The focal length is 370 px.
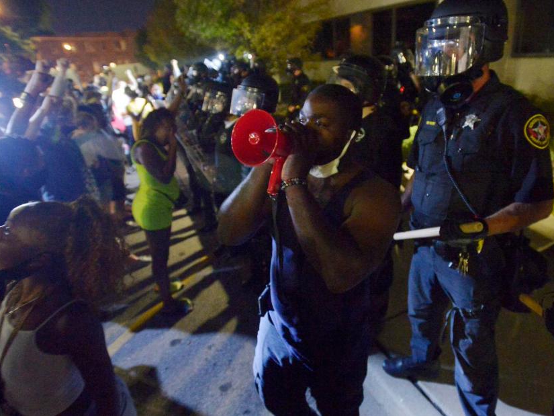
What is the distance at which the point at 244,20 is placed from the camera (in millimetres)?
14683

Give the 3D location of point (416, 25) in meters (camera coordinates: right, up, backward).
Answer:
(5.00, 6.50, -12.93)

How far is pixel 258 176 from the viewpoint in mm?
1714

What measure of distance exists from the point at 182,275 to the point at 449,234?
361 cm

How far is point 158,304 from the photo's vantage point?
162 inches

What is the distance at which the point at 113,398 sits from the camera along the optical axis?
1.77 m

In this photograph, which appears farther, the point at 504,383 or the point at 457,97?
the point at 504,383

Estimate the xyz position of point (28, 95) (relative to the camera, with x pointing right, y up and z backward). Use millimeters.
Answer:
(-2517, 1154, -4082)

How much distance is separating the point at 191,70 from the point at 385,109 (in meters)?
5.76

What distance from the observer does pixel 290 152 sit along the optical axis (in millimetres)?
1453

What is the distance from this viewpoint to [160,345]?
3.50m

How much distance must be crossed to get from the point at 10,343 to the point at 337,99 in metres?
1.69

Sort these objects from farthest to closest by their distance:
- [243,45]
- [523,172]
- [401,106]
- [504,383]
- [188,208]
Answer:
[243,45]
[188,208]
[401,106]
[504,383]
[523,172]

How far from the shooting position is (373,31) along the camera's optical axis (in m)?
15.4

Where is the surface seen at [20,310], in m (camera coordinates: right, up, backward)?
(-1.07, -0.43, -1.68)

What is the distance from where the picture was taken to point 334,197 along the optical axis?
1629mm

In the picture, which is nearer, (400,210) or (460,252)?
(400,210)

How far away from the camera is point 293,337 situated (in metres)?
1.73

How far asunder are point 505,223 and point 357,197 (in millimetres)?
925

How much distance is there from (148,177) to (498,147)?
2.95 metres

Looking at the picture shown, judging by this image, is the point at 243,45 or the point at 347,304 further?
the point at 243,45

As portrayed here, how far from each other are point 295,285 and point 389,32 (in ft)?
50.8

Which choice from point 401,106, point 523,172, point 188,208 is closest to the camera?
point 523,172
